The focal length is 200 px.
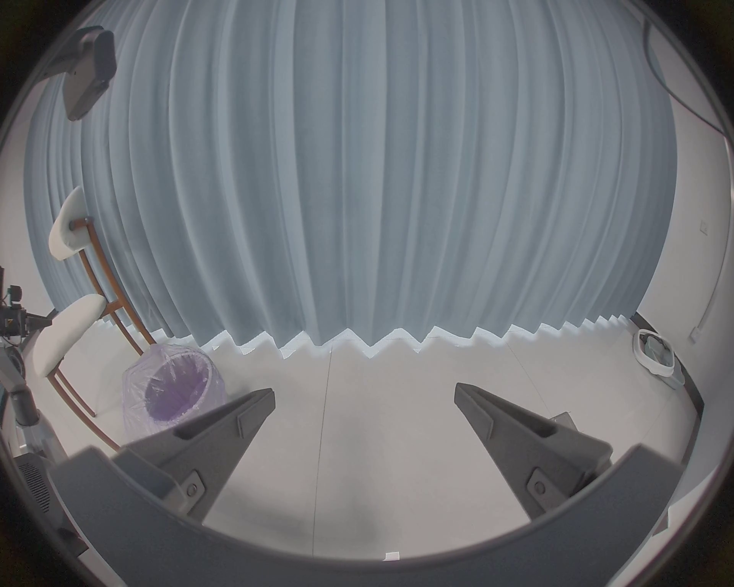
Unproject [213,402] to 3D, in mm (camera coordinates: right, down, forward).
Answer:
(-357, 253, 353)

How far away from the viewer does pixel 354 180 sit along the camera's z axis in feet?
1.600

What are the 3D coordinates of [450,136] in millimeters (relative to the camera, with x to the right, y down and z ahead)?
(211, -396, 396)

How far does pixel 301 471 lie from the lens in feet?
1.290

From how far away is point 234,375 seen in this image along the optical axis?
2.137ft

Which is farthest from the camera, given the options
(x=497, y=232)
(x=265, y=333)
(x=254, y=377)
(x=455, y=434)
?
(x=265, y=333)

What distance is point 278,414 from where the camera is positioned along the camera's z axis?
1.796 ft

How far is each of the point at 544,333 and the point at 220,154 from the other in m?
1.428

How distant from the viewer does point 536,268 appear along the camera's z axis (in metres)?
0.583

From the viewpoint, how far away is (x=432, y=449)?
1.408 ft

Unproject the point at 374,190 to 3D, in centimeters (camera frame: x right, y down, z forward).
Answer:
(2.0, -25.1, 44.9)

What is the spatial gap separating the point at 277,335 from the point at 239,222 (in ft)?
1.417

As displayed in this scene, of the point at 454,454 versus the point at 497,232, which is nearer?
the point at 454,454

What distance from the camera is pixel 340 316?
2.580 feet

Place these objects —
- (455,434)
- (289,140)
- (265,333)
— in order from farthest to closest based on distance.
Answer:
(265,333), (455,434), (289,140)

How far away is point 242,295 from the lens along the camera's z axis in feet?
2.246

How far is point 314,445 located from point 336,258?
57.3 cm

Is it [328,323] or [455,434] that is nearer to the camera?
[455,434]

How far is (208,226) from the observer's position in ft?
1.668

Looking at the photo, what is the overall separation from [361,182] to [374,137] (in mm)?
117

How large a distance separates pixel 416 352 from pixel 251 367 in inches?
25.68

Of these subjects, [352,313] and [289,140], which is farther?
[352,313]

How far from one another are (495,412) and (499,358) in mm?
773
